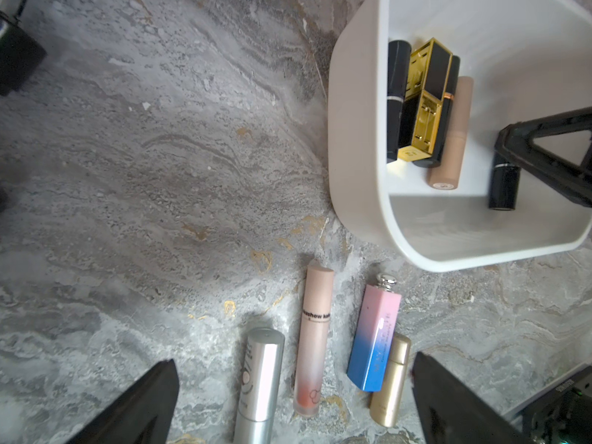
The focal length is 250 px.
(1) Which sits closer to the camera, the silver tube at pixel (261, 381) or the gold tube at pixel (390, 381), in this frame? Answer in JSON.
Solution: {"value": "silver tube"}
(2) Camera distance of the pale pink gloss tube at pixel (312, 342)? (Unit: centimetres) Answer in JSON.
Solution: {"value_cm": 16.2}
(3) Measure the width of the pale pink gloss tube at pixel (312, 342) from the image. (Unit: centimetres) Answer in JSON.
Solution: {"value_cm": 1.8}
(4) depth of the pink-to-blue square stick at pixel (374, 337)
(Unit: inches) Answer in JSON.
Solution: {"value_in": 7.1}
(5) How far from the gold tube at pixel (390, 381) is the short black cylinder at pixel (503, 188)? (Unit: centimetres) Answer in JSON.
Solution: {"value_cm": 19.7}
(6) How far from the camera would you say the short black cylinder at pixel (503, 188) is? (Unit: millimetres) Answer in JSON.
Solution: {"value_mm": 236}
